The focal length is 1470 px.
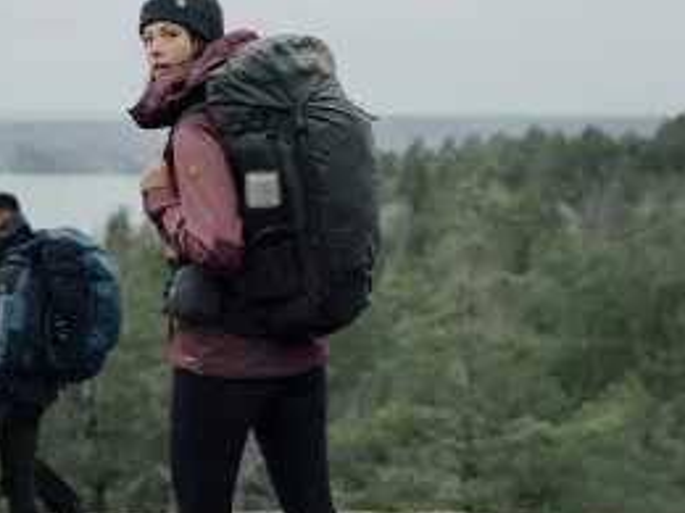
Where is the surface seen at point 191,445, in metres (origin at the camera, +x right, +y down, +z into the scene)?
(-0.41, 0.52, 3.98)

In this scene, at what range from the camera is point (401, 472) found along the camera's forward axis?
28079 mm

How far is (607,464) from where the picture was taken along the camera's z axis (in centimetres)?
2920

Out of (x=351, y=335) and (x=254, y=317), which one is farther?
(x=351, y=335)

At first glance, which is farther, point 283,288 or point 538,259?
point 538,259

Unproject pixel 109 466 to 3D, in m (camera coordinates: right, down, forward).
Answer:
(-5.22, 4.72, 32.55)

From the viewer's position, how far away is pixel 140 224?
185ft

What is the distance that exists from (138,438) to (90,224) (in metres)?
19.1

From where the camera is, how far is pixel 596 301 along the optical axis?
39.2m

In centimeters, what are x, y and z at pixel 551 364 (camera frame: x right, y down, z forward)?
(521, 272, 3750)

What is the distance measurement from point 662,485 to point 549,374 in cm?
505

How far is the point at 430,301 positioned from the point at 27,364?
85.9 feet

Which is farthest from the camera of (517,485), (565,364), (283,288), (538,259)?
(538,259)

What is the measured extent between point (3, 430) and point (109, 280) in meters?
0.99

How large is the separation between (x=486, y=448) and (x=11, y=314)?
22.5m

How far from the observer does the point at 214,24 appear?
410 centimetres

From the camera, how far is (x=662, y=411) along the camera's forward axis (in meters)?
34.7

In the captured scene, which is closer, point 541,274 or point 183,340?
point 183,340

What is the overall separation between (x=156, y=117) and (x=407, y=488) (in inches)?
989

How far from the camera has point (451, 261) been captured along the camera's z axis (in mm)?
39003

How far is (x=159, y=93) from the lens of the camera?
13.0 feet

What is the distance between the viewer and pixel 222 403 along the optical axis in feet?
12.9

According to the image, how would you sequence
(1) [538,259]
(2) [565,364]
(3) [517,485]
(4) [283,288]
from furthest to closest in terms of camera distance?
1. (1) [538,259]
2. (2) [565,364]
3. (3) [517,485]
4. (4) [283,288]
